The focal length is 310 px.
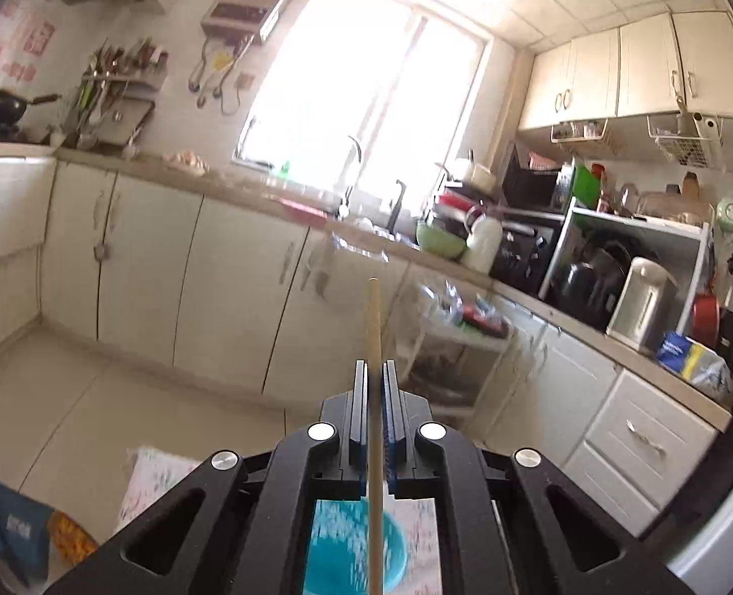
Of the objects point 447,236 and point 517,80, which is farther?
point 517,80

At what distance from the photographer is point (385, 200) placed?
1.574 metres

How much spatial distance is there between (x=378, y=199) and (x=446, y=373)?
962 mm

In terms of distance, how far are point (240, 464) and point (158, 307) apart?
3.644 feet

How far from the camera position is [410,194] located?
1.616m

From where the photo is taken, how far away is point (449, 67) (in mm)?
1445

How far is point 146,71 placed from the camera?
0.909 m

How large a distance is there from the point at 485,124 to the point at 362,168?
77.8 centimetres

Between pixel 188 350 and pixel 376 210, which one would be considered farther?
pixel 376 210

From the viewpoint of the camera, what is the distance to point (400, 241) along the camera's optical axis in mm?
1059

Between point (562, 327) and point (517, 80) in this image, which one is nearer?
point (562, 327)

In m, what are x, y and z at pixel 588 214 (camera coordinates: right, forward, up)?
(0.863, 0.951, 0.318)

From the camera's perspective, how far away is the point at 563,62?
1077mm

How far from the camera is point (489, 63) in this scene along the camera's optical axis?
138.8 cm

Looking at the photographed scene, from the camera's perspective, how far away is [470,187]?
1.337 meters

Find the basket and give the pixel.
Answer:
(342, 559)

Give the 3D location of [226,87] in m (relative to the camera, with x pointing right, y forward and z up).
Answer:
(-0.693, 1.152, 1.023)

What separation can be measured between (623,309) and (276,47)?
1891mm
